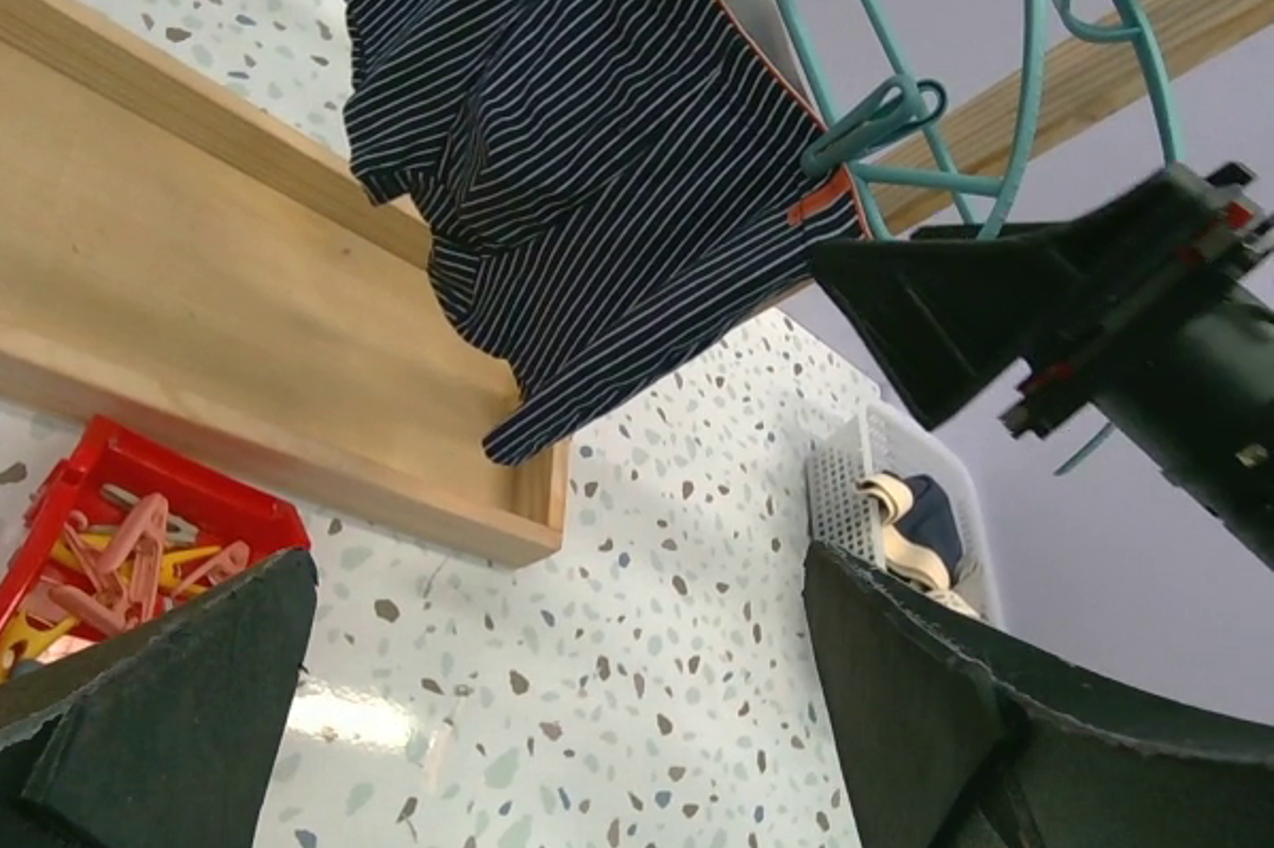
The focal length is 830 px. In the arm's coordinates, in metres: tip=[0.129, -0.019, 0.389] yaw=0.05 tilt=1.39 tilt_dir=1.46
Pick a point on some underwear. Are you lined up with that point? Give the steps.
Underwear: pixel (590, 137)
Where the gripper would land if it went straight down: (57, 748)
Error right in the picture ≈ 0.089 m
Error up in the picture ≈ 0.247 m
Picture right, in the arm's axes = (cos(yaw), sin(yaw)) = (cos(0.05), sin(0.05)) = (0.999, 0.050)
Picture up, in the arm's axes = (-sin(yaw), cos(yaw)) = (-0.050, 0.999)
Move = error right × picture right + error up × picture up = 0.089 × (0.999, 0.050) + 0.247 × (-0.050, 0.999) = (0.077, 0.251) m
New position = tip + move = (0.129, -0.019) + (0.077, 0.251) = (0.206, 0.232) m
Distance to move = √(0.077² + 0.251²) = 0.263 m
Lined up (within 0.02 m)? 0.263 ≥ 0.02, so no
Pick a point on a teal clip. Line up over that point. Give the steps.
Teal clip: pixel (894, 111)
Where the gripper would land if it went straight down: (57, 748)
Error right in the picture ≈ 0.131 m
Error up in the picture ≈ 0.194 m
Picture right, in the arm's axes = (cos(yaw), sin(yaw)) = (cos(0.05), sin(0.05)) = (0.999, 0.050)
Picture up, in the arm's axes = (-sin(yaw), cos(yaw)) = (-0.050, 0.999)
Move = error right × picture right + error up × picture up = 0.131 × (0.999, 0.050) + 0.194 × (-0.050, 0.999) = (0.121, 0.200) m
New position = tip + move = (0.129, -0.019) + (0.121, 0.200) = (0.250, 0.181) m
Distance to move = √(0.121² + 0.200²) = 0.234 m
Lined up to begin with (within 0.02 m)? 0.234 ≥ 0.02, so no
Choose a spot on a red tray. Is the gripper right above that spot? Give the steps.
Red tray: pixel (113, 455)
Where the gripper would land if it went straight down: (57, 748)
Error right in the picture ≈ -0.019 m, after correcting for the viewing angle (in raw pixels, the point is right of the landing spot)
Error up in the picture ≈ 0.139 m
Picture right, in the arm's axes = (cos(yaw), sin(yaw)) = (cos(0.05), sin(0.05)) = (0.999, 0.050)
Picture up, in the arm's axes = (-sin(yaw), cos(yaw)) = (-0.050, 0.999)
Move = error right × picture right + error up × picture up = -0.019 × (0.999, 0.050) + 0.139 × (-0.050, 0.999) = (-0.026, 0.138) m
New position = tip + move = (0.129, -0.019) + (-0.026, 0.138) = (0.103, 0.119) m
Distance to move = √((-0.026)² + 0.138²) = 0.140 m
Lined up (within 0.02 m)? 0.140 ≥ 0.02, so no
